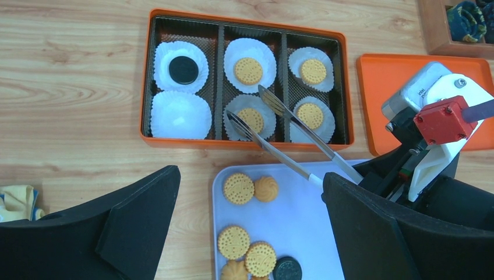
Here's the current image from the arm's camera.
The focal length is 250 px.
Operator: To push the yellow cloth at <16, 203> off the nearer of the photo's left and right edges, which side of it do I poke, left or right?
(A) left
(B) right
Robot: (B)
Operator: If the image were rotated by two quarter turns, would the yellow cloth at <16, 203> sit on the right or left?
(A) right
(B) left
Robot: (A)
